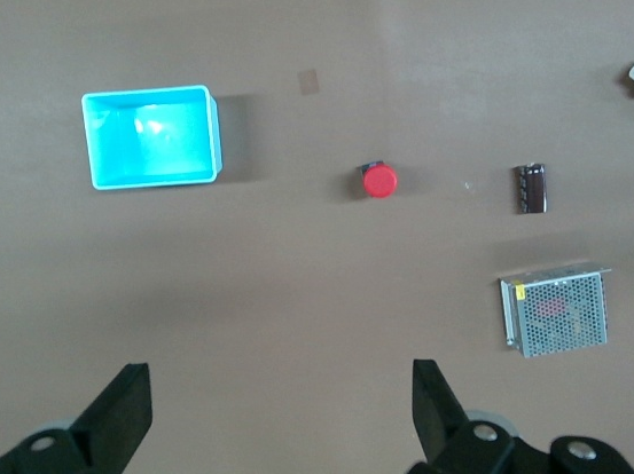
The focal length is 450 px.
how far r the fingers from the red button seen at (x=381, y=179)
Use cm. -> roughly 36.4 centimeters
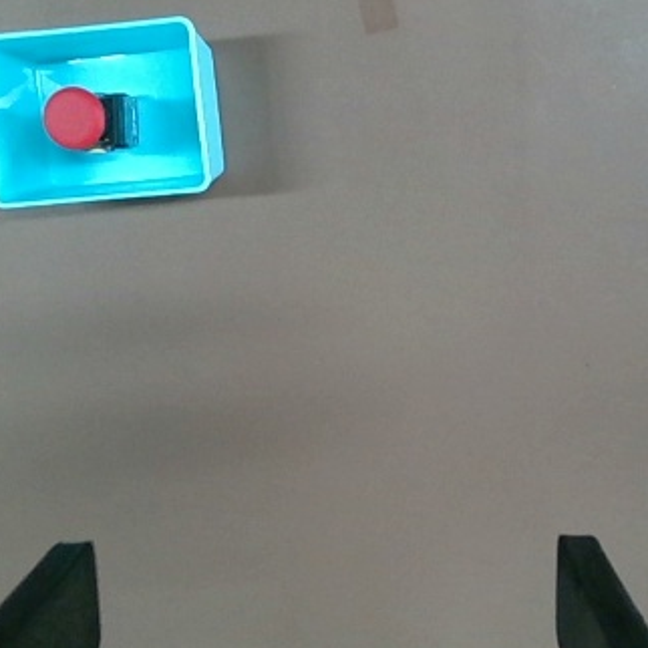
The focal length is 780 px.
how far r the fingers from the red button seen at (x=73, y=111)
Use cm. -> roughly 39.3 centimeters
